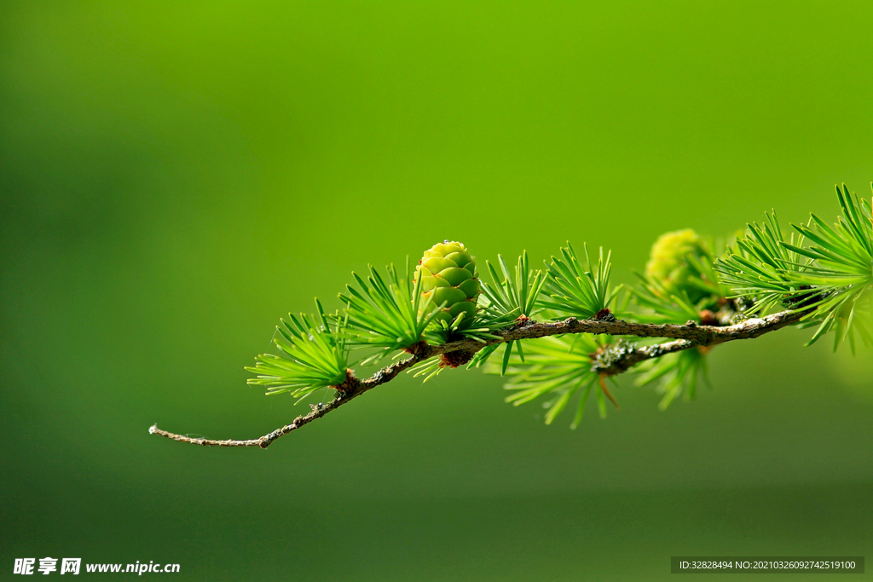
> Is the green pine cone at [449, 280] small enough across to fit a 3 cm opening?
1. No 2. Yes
2.
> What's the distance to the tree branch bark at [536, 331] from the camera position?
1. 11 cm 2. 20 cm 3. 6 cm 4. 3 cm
2.
